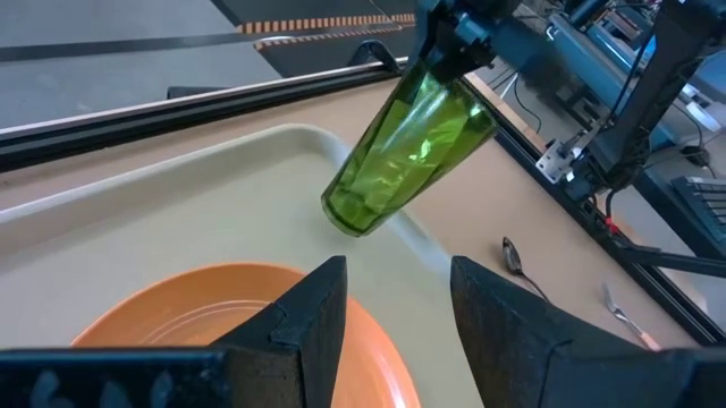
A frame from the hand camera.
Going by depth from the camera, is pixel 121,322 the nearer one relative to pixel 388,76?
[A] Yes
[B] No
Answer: A
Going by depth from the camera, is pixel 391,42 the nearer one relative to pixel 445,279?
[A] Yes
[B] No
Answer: B
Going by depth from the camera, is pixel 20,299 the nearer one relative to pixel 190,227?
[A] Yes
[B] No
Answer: A
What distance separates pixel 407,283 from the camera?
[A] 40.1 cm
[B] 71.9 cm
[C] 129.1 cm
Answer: A
